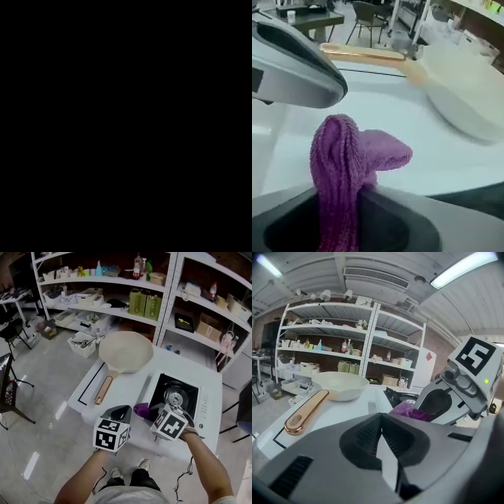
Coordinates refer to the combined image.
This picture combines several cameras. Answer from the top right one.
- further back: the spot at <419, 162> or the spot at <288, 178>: the spot at <419, 162>
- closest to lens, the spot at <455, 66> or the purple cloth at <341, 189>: the purple cloth at <341, 189>
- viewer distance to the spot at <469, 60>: 17 inches
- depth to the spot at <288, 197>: 3 inches
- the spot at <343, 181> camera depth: 3 inches
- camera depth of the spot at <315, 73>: 4 inches
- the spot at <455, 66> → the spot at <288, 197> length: 20 inches
